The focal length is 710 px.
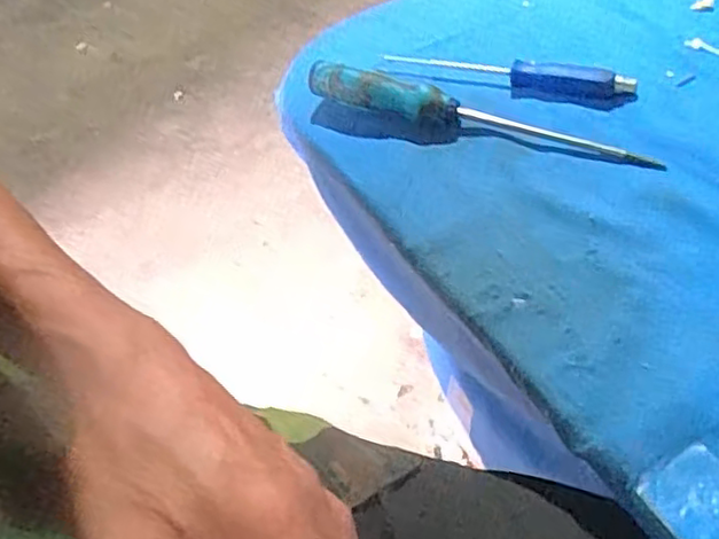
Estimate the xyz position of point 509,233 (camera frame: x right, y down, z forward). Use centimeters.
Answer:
(9.1, -2.2, 42.3)

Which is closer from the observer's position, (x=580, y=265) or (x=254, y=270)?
(x=580, y=265)

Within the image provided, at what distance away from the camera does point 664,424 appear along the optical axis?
0.331 meters

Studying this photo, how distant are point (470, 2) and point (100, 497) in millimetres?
482

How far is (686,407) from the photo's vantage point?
1.089ft

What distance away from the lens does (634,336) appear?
0.366 m

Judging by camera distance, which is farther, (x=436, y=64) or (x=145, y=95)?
(x=145, y=95)

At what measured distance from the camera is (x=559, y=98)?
493 mm

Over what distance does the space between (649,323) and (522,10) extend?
31.7cm

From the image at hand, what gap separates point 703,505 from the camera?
1.000 ft

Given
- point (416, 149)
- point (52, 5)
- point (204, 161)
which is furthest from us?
point (52, 5)

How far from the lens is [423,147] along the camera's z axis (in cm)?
48.5

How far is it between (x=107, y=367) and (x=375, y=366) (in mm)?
862

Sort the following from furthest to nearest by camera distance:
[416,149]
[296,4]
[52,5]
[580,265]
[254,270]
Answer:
[52,5] → [296,4] → [254,270] → [416,149] → [580,265]

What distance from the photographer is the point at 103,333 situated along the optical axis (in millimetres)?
313

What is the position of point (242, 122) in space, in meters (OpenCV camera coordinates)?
(-0.234, -0.308, 1.560)

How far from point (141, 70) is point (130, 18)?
9.07 inches

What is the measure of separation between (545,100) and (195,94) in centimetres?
124.4

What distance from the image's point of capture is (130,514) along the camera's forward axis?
0.876ft

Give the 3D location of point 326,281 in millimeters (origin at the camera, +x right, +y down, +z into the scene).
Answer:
(-51, 20, 1248)

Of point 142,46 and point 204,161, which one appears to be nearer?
point 204,161

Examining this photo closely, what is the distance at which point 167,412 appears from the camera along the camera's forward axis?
0.961 ft

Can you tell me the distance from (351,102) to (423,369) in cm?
66.5
